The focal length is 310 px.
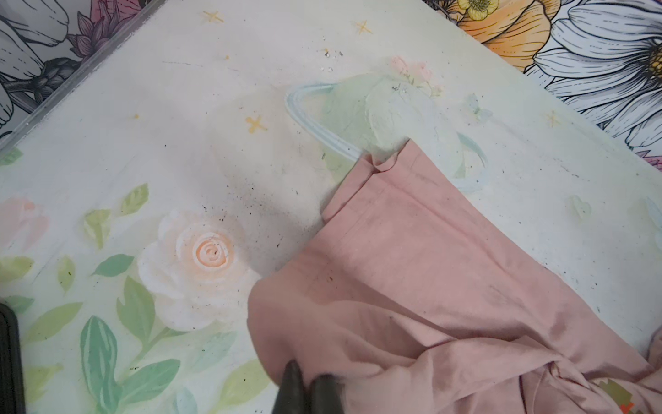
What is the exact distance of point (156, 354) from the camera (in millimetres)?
230

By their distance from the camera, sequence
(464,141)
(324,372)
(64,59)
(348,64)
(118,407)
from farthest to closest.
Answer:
1. (464,141)
2. (348,64)
3. (64,59)
4. (118,407)
5. (324,372)

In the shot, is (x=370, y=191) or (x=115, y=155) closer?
(x=115, y=155)

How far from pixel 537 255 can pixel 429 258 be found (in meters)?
0.164

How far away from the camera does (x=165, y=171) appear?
27.2 centimetres

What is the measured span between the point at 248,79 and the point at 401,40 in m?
0.237

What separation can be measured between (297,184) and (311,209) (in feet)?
0.092

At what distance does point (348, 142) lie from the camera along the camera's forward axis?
0.355 metres

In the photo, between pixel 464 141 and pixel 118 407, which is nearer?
pixel 118 407

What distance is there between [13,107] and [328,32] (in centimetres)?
34.5

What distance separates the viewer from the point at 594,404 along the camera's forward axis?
33.1 cm

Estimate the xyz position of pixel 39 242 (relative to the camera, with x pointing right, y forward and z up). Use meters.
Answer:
(-0.227, 0.222, -0.026)

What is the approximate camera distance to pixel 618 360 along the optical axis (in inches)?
15.23

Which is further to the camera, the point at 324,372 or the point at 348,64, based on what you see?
the point at 348,64

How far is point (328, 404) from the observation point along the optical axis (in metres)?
0.074

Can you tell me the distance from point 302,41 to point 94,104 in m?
0.237

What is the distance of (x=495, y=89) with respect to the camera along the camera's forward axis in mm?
481

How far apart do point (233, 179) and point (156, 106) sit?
0.100 m

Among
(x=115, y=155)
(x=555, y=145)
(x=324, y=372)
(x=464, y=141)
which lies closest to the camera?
(x=324, y=372)

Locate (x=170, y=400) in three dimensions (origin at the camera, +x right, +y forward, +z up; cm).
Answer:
(-12.2, 22.5, -13.6)

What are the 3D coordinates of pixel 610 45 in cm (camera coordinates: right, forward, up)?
(39.2, 46.5, 21.3)

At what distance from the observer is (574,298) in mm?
395

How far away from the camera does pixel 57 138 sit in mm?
248
